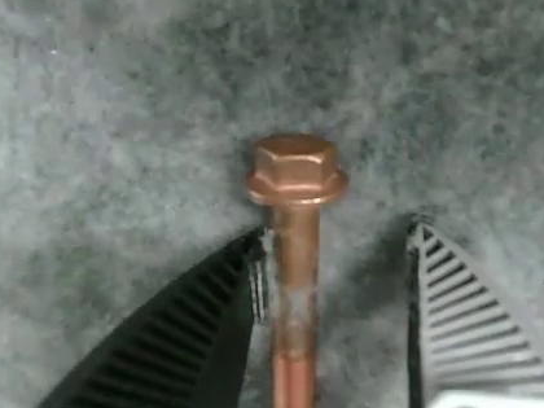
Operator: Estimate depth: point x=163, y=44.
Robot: 5 inches.
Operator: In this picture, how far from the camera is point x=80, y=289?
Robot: 6 inches.
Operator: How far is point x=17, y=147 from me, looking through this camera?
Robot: 5 inches.
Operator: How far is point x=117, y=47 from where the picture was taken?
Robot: 5 inches.
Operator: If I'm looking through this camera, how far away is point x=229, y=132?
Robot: 5 inches.
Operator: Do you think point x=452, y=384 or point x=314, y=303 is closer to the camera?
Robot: Point x=452, y=384.
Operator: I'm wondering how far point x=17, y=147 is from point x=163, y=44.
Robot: 2 inches.
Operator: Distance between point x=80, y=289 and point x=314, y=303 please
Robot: 2 inches.
